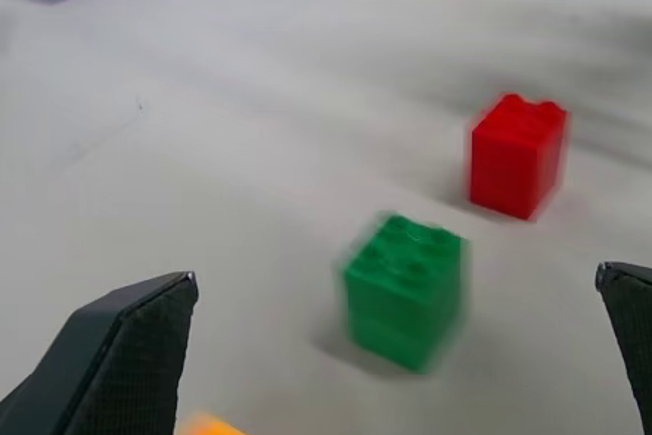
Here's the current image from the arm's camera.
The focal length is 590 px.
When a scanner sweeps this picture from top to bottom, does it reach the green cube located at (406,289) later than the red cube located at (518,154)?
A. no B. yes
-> B
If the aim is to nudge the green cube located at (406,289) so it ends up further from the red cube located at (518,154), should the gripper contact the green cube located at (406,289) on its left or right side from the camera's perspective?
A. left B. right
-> B
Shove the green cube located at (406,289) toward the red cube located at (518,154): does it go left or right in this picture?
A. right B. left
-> A
